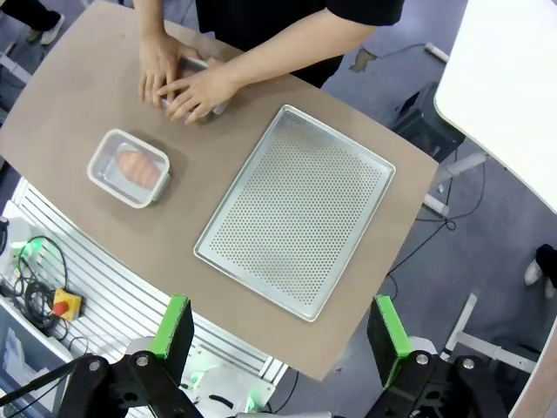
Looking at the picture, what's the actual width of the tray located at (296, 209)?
31.1cm
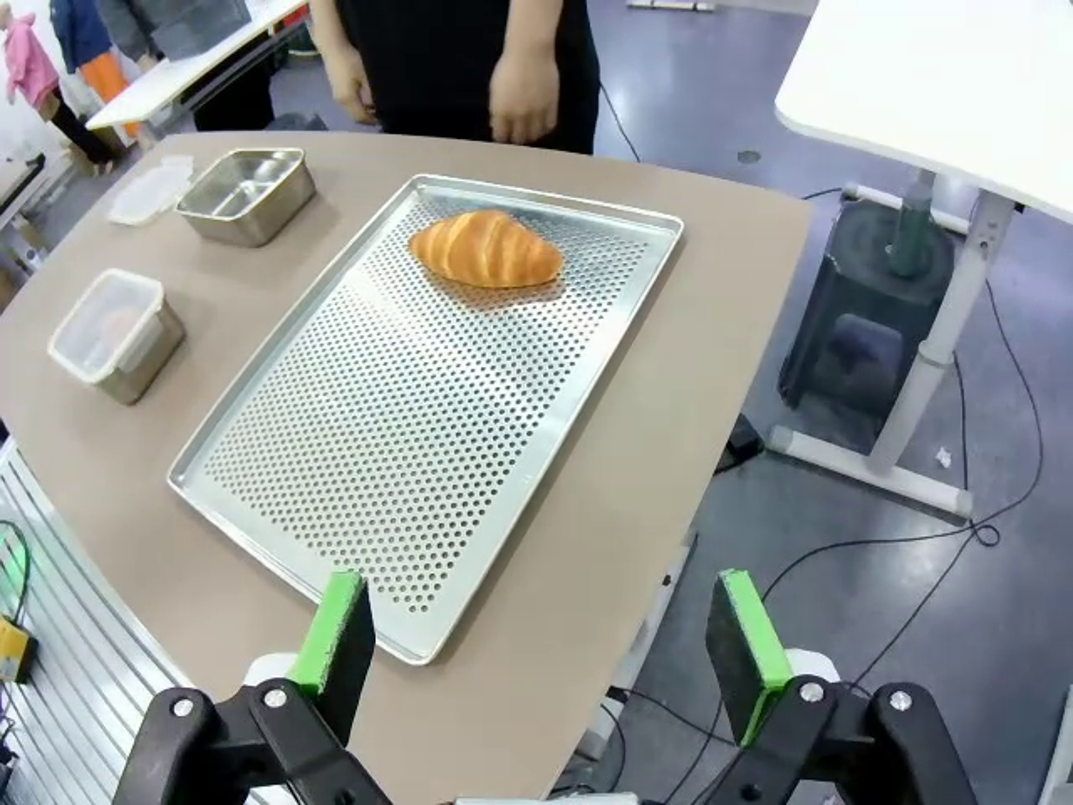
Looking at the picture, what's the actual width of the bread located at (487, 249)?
6.7cm
